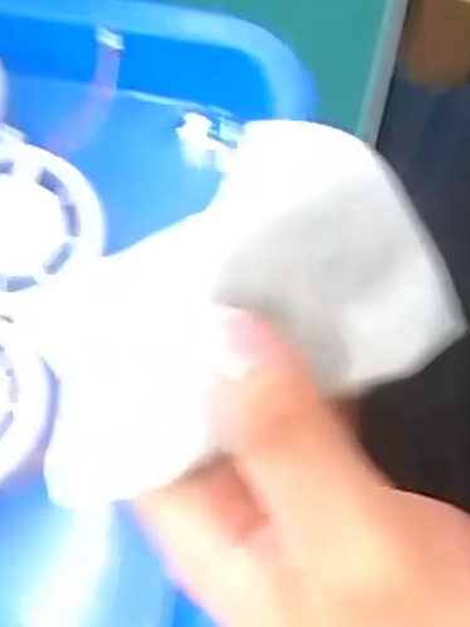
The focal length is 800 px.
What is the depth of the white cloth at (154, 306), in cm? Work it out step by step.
Edges: (42, 465), (452, 280)
Real span ≈ 12.6 cm
Apparent span = √((452 − 42)² + (465 − 280)²) = 450 px
Depth = focal length × real span / apparent span = 800 × 12.6 / 450 = 22.4 cm
